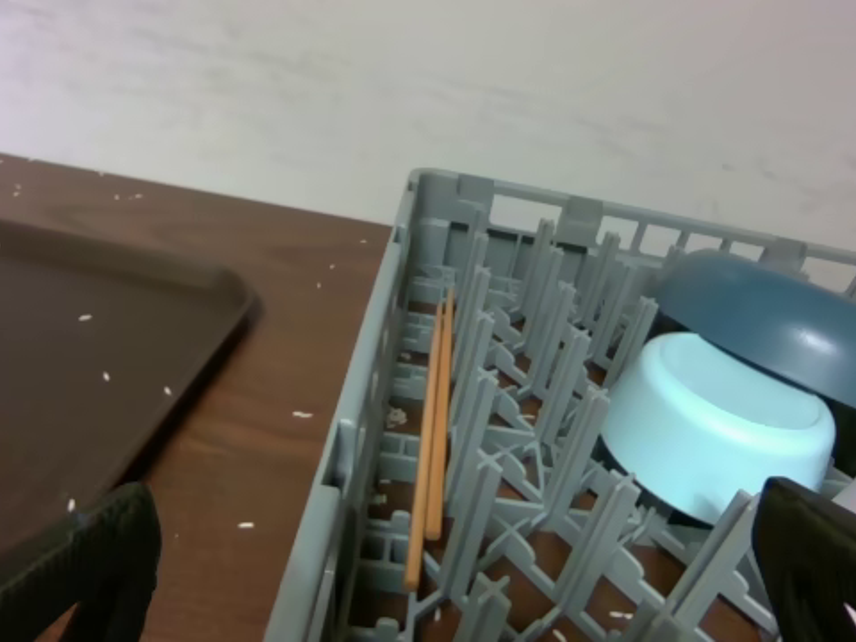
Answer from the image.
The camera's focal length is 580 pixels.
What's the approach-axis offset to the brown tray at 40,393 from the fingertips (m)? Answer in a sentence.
Counting only the direction the gripper points, the brown tray at 40,393 is ahead of the jaw tips by 0.199 m.

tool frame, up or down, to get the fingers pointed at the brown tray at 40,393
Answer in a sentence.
In the tool frame, the vertical direction toward the brown tray at 40,393 is down.

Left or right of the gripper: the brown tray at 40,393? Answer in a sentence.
Compared with the jaws, the brown tray at 40,393 is off to the left.

